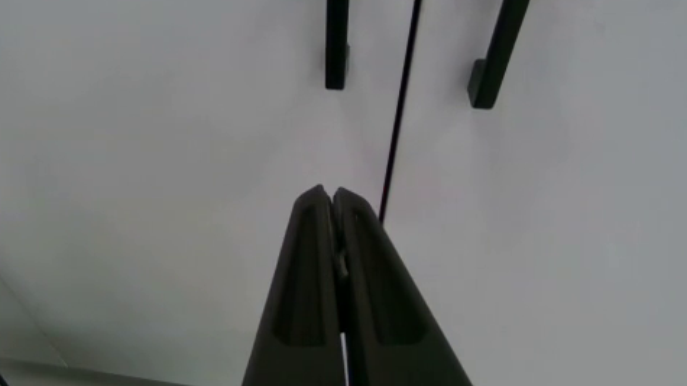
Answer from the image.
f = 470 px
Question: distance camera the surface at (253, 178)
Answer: About 30.2 cm.

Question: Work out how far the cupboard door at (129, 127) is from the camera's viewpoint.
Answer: Approximately 28.1 cm.

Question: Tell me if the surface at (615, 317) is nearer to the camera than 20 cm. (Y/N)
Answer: N.

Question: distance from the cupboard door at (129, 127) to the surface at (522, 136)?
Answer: They're about 23.0 cm apart.

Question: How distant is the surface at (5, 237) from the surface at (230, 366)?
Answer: About 27.3 cm, straight-line.

